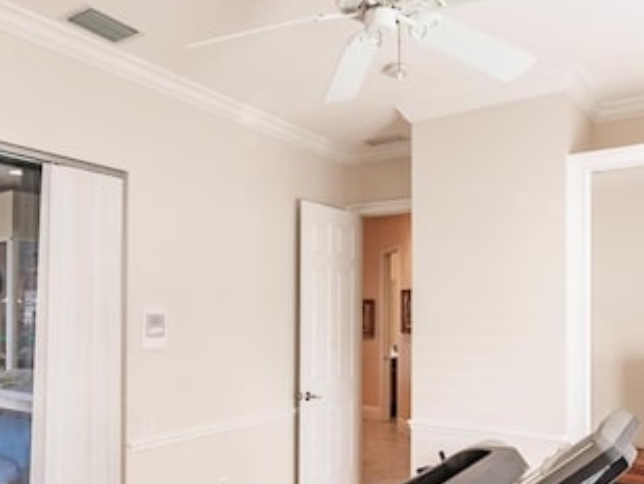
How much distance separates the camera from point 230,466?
12.6 feet

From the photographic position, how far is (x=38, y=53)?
9.88ft

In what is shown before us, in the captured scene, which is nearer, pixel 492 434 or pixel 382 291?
pixel 492 434

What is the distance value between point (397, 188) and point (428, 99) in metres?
1.14

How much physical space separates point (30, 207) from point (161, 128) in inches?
34.9

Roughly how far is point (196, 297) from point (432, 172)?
66.7 inches

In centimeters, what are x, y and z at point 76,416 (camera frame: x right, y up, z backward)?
(-122, -87, -296)

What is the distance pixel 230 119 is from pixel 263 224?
0.71 metres

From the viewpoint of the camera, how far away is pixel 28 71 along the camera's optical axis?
2.96m

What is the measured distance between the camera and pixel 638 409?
12.3 ft

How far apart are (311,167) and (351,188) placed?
1.73ft

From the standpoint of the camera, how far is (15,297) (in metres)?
2.97

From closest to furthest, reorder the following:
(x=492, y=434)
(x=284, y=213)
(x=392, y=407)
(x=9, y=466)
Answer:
(x=9, y=466), (x=492, y=434), (x=284, y=213), (x=392, y=407)

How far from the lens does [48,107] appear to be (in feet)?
9.92

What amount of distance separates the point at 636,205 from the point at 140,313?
10.3 ft

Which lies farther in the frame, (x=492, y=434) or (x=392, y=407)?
(x=392, y=407)

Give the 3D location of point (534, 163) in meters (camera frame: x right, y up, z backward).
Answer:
(1.24, 0.44, -3.64)

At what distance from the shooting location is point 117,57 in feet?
10.9

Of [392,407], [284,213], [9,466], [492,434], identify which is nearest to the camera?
[9,466]

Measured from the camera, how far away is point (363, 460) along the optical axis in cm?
600

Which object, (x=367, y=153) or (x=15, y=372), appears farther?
(x=367, y=153)

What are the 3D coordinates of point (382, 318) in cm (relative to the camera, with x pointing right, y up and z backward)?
(86, -110, -858)

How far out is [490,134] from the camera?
3826 millimetres
